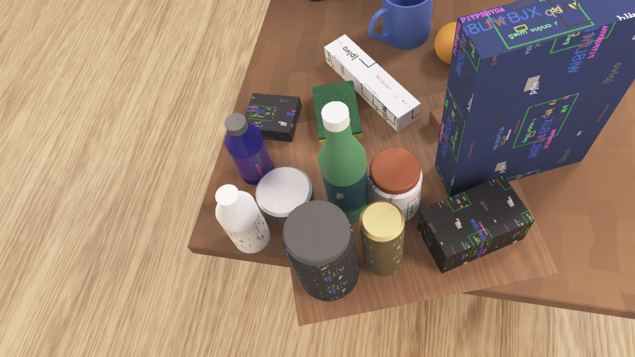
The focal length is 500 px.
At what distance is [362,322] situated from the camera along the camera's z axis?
1578mm

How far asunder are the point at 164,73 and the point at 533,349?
1.807 metres

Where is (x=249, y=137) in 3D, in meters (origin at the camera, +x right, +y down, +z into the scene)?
(-0.095, -0.057, 0.695)

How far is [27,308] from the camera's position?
68.76 inches

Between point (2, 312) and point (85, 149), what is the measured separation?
0.689m

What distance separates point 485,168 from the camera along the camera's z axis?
0.673 m

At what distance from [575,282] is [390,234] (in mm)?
275

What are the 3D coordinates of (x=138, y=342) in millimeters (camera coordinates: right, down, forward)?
(-589, 540, 1637)

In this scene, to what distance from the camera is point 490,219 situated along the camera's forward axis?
63.8 cm

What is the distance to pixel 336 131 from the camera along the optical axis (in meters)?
0.550

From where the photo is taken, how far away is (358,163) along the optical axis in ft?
1.986

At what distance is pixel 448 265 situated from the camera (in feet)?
2.141

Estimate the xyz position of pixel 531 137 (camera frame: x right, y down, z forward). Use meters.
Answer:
(0.272, -0.053, 0.631)

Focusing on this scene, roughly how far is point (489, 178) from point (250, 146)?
34.0cm

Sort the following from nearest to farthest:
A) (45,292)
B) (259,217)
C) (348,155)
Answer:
(348,155)
(259,217)
(45,292)

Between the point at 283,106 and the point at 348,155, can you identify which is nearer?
the point at 348,155

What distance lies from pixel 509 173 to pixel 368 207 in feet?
0.805

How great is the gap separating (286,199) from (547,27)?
1.314 feet

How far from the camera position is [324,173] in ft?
2.041

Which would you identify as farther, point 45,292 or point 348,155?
point 45,292

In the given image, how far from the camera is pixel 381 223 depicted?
57.8 centimetres

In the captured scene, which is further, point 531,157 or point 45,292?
point 45,292

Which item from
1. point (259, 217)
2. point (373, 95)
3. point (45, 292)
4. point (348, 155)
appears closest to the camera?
point (348, 155)
